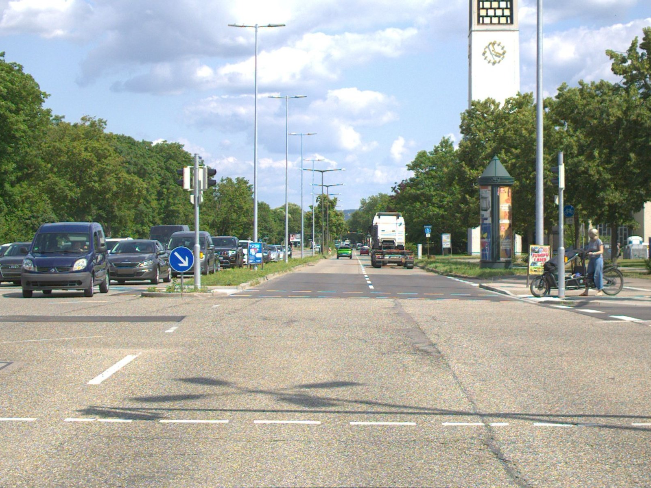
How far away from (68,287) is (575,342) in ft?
56.0

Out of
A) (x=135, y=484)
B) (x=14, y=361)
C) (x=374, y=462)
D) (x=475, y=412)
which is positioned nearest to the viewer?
(x=135, y=484)

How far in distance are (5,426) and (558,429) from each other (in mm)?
4044

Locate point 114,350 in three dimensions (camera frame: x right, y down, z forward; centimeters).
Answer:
(-242, 121, 1597)

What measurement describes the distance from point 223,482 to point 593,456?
2.60m

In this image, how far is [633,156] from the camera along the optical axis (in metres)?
55.2

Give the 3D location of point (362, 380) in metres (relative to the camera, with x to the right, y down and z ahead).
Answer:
(0.35, 1.30, 13.34)

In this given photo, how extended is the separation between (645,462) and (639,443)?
0.74 meters

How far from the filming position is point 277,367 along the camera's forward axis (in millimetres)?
14398

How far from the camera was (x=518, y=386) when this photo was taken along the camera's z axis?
13.0 metres

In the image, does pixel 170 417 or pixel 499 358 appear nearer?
pixel 170 417

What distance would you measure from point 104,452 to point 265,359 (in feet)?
19.9

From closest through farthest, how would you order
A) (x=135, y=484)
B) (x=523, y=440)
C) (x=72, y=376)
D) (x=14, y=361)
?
(x=135, y=484) < (x=523, y=440) < (x=72, y=376) < (x=14, y=361)

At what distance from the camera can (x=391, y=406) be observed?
1155cm

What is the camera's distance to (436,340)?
17673 millimetres

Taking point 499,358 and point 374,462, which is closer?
point 374,462

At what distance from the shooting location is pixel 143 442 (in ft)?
31.4

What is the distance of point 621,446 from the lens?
31.1 ft

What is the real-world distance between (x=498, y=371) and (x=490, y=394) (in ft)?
6.00

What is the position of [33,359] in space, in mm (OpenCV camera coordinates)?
(-3108, 1222, 14845)

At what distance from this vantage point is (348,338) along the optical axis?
17.9 m

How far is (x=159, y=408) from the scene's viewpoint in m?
11.2

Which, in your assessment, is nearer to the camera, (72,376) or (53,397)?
(53,397)
